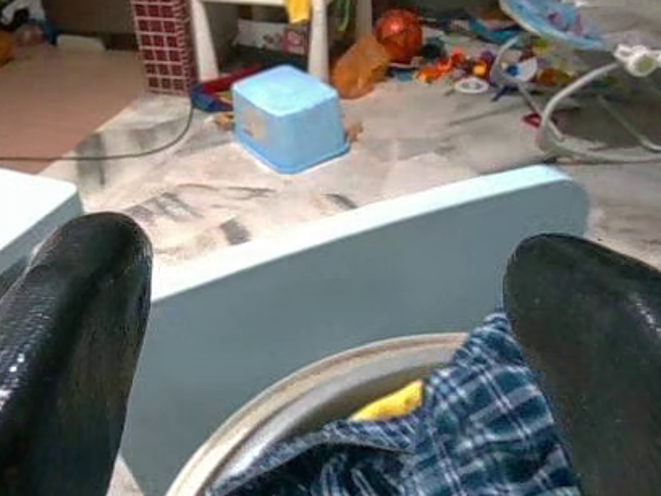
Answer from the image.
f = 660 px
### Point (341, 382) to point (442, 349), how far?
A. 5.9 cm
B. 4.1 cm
A

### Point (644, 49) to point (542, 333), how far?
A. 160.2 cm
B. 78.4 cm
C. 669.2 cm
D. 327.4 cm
A

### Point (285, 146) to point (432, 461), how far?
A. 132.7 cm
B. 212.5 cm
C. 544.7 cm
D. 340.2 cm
A

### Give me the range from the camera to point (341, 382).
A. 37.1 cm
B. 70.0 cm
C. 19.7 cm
A

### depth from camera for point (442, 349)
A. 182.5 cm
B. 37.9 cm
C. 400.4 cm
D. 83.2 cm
B

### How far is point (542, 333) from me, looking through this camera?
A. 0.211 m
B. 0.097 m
B

